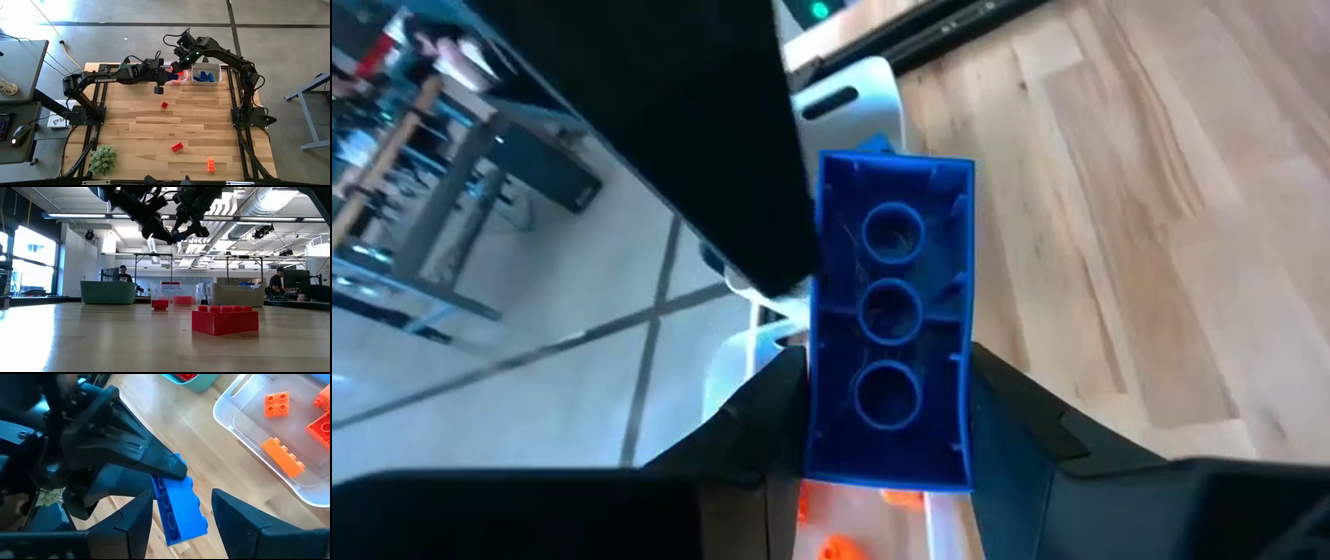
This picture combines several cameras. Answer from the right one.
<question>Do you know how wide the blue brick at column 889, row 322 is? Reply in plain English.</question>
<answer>The blue brick at column 889, row 322: about 3.1 cm.</answer>
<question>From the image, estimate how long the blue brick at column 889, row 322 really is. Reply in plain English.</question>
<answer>around 6.4 cm</answer>
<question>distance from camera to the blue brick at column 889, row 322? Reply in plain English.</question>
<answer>The camera is 10.2 cm from the blue brick at column 889, row 322.</answer>
